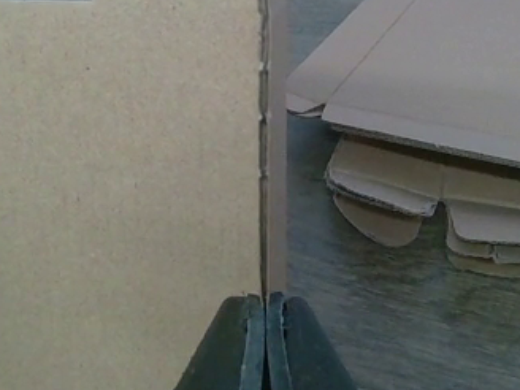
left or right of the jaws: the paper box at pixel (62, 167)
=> Left.
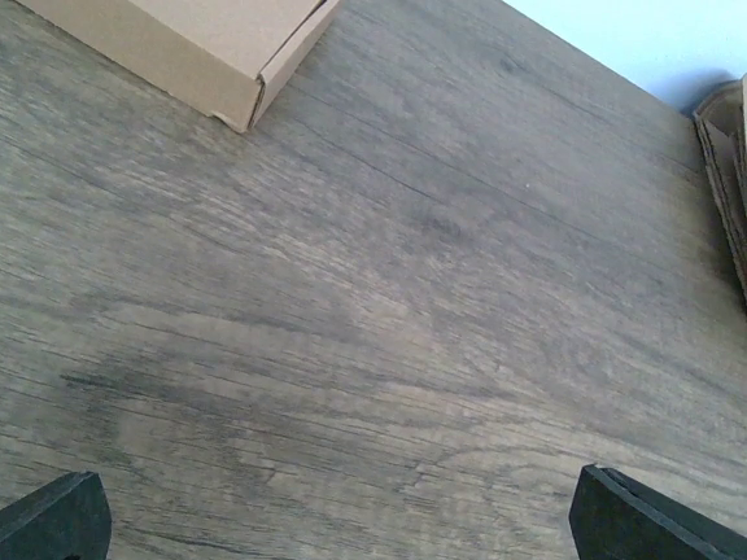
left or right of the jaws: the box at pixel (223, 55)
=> Left.
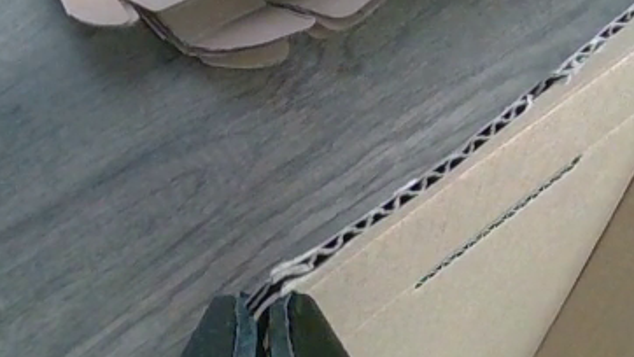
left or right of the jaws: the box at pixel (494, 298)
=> Right.
